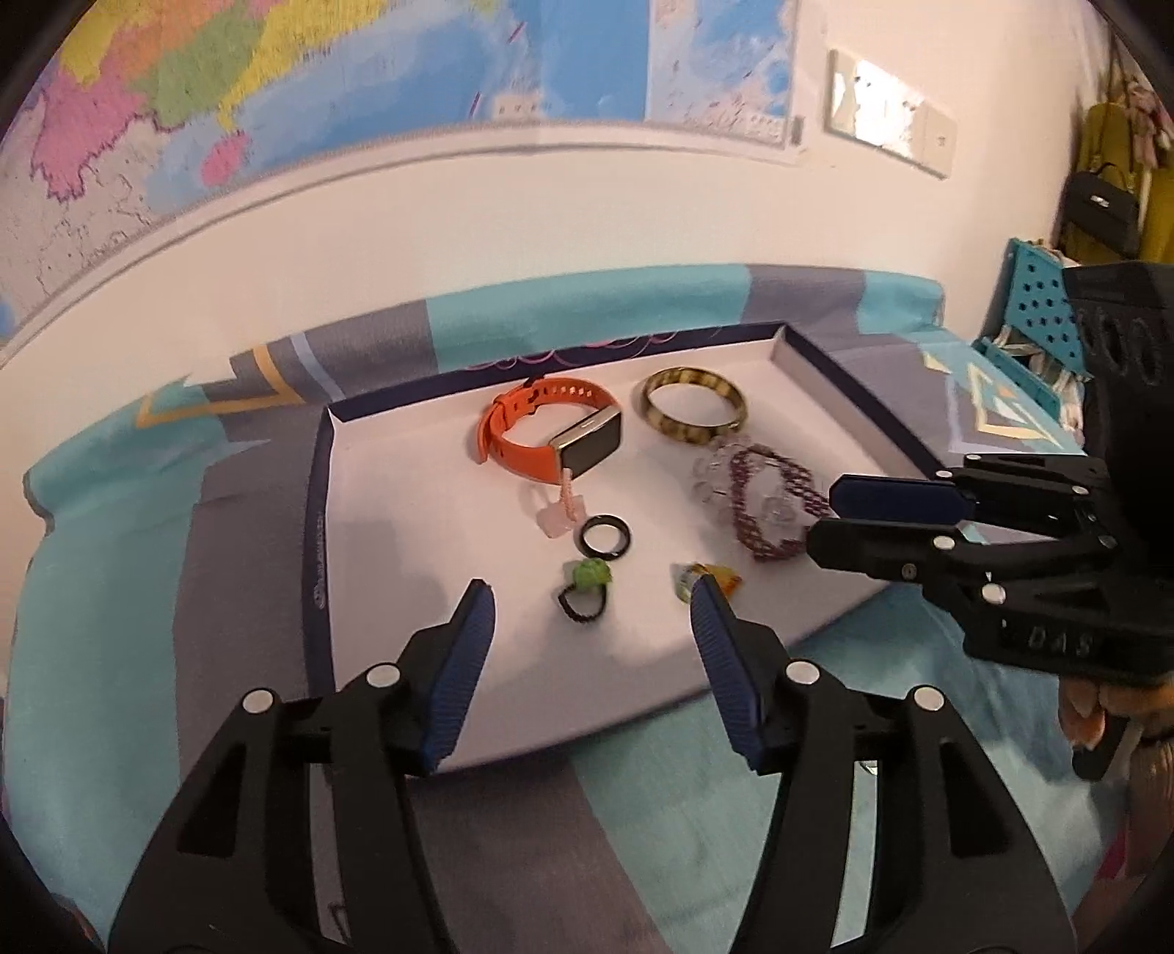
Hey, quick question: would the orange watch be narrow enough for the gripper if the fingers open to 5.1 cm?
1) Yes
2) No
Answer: 2
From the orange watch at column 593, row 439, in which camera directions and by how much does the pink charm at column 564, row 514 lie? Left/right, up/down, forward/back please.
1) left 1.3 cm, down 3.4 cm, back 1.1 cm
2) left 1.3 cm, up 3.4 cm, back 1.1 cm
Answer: 1
